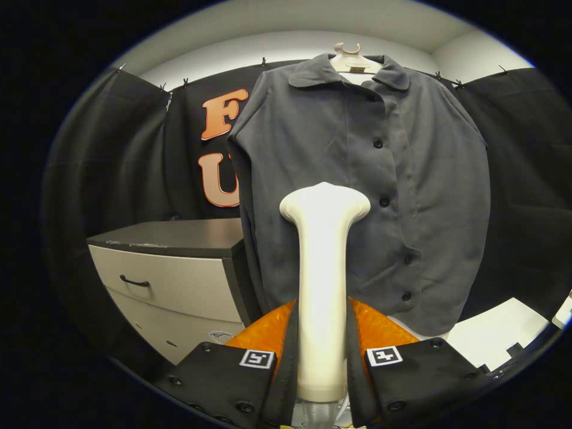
Less than 10 centimetres from the camera: is that where point (x=347, y=110) is?

no

Depth of point (x=384, y=95) from the viewer?

24.0 centimetres

What's the distance from my viewpoint to point (x=409, y=283)?

23.8 centimetres

How far back from the lens is point (x=246, y=158)?

25.4 centimetres

Could you estimate how far point (x=386, y=185) is from the camera?

24.2 centimetres

I'd like to know the distance between point (x=347, y=110) and point (x=409, y=283).

32.5 centimetres

What's the 3D distance point (x=246, y=158) to point (x=437, y=328)?

47.0 centimetres

